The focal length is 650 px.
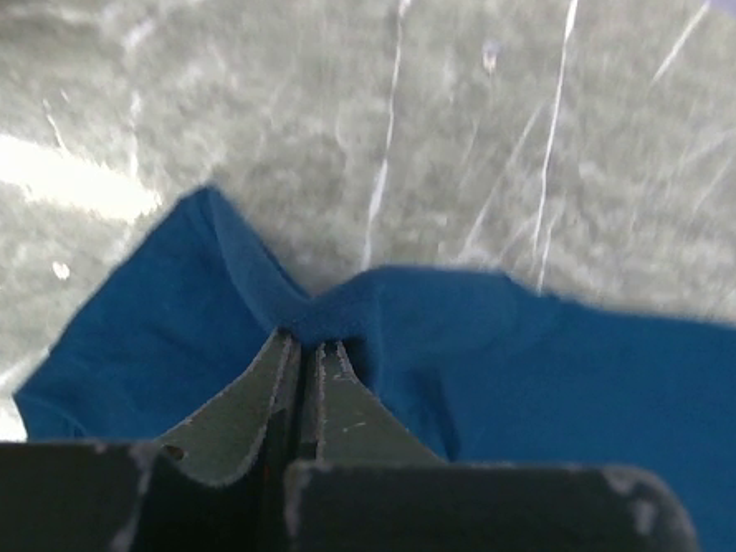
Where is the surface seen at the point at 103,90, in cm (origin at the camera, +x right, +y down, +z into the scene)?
(-12.8, -9.0, 30.3)

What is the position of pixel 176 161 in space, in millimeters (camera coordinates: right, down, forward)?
(-95, -57, 316)

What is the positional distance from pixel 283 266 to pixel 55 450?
0.997 feet

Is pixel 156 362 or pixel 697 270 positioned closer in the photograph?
pixel 156 362

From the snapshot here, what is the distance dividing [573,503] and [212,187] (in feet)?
1.006

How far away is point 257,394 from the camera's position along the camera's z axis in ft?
0.326

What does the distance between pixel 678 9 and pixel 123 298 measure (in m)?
0.365

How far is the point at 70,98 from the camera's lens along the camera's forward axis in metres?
0.299

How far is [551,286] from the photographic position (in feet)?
1.263

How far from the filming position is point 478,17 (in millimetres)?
358

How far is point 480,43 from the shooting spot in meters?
0.360

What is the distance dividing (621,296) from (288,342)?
0.320 meters

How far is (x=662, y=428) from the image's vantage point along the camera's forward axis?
417 millimetres

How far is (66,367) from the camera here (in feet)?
1.006

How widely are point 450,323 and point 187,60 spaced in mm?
193

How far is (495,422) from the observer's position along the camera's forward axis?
1.243ft

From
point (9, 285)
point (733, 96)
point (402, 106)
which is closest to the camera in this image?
point (9, 285)

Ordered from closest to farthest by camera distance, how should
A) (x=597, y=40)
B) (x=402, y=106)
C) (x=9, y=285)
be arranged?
(x=9, y=285), (x=402, y=106), (x=597, y=40)

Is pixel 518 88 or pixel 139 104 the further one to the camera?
pixel 518 88

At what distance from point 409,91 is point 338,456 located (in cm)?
30.0

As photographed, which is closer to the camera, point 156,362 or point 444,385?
point 156,362

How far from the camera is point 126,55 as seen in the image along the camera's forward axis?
30.5 cm

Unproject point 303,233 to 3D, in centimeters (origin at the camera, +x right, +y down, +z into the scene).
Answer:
(-3.4, -2.2, 33.8)
